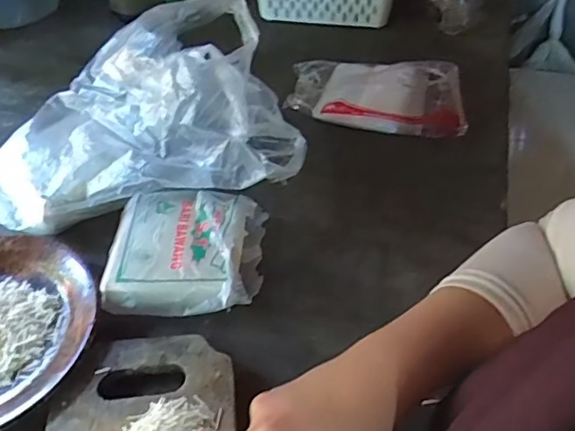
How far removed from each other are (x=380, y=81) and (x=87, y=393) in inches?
17.97

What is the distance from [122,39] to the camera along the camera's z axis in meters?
0.52

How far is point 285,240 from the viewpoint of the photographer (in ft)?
1.70

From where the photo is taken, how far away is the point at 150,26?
0.51 metres

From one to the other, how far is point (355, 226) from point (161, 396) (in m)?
0.24

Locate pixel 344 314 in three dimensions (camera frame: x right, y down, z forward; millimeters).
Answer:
(48, 84, 463)

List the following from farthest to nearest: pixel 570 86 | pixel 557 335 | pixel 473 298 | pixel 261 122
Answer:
pixel 570 86
pixel 261 122
pixel 473 298
pixel 557 335

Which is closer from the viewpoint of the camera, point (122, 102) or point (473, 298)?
point (473, 298)

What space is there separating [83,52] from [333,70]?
35.8 centimetres

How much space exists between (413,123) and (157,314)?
0.35 meters

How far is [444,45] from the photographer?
776 millimetres

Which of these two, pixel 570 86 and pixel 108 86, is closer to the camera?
pixel 108 86

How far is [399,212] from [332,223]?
0.07 meters

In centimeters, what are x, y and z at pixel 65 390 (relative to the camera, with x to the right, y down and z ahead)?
(-16.3, 12.8, 39.7)

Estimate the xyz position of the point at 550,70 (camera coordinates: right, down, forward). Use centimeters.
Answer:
(41.6, -22.9, 88.1)

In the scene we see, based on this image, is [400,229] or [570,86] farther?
[570,86]

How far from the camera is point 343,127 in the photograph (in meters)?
0.63

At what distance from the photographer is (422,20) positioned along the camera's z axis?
0.78 meters

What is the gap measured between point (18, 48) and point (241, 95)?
0.46 metres

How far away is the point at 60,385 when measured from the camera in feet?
1.30

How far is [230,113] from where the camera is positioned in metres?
0.50

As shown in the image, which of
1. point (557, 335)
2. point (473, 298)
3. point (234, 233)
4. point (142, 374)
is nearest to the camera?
point (557, 335)

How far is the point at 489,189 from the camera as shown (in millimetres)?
566
